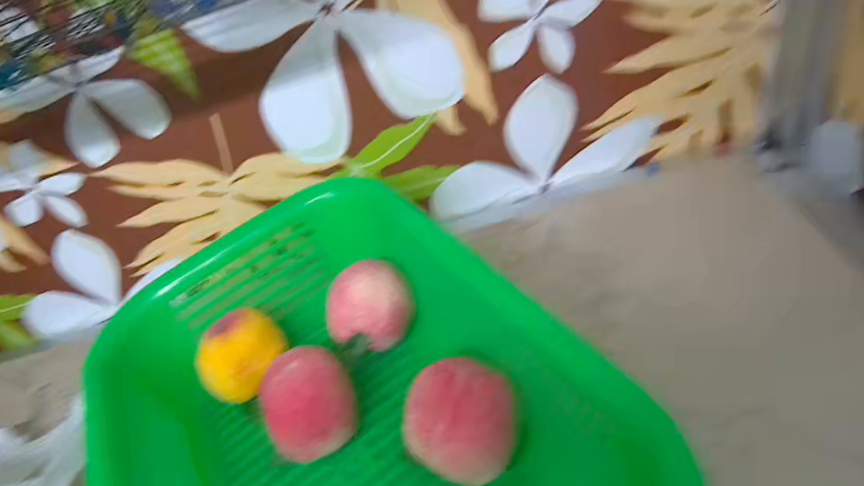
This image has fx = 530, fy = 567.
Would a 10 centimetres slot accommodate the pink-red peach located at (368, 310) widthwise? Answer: yes
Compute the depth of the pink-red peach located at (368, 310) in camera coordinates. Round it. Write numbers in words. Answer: forty centimetres
